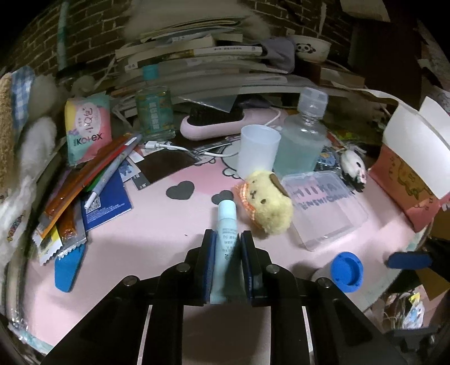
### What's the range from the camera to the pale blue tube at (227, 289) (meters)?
Roughly 0.092 meters

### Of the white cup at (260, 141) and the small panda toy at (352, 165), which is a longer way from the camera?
The small panda toy

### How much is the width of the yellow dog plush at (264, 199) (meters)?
Roughly 0.035 meters

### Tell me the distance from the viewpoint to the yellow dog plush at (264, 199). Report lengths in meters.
Roughly 0.132 meters

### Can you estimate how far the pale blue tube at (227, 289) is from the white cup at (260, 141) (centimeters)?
Roughly 12.2 centimeters

